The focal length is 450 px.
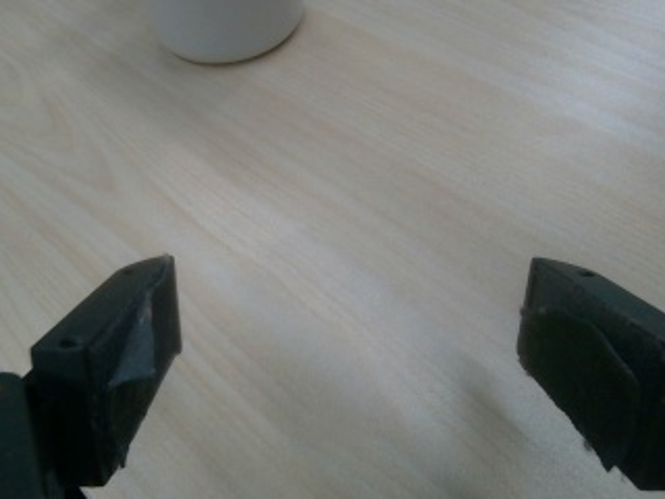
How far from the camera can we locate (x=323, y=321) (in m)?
0.13

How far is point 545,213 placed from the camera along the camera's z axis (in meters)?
0.15

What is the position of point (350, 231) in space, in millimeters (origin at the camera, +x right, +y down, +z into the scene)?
(6, -6, 148)

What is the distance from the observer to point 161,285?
0.275ft

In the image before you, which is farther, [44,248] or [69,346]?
[44,248]

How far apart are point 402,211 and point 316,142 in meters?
0.04

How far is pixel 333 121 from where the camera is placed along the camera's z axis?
0.571 ft

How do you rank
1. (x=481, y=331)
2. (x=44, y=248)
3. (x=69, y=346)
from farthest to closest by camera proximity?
(x=44, y=248) → (x=481, y=331) → (x=69, y=346)

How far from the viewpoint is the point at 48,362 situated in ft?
0.20

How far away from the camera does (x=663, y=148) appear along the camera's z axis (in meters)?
0.16

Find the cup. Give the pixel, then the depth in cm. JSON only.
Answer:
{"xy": [225, 25], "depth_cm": 18.2}

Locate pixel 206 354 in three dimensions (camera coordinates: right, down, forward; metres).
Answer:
(-0.036, 0.030, 0.128)

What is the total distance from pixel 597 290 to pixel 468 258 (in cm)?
6.2

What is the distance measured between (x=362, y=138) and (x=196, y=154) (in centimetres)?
6.3

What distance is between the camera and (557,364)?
3.33 inches

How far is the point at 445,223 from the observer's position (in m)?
0.15

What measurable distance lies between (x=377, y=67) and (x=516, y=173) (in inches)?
2.92

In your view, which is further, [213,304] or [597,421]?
[213,304]
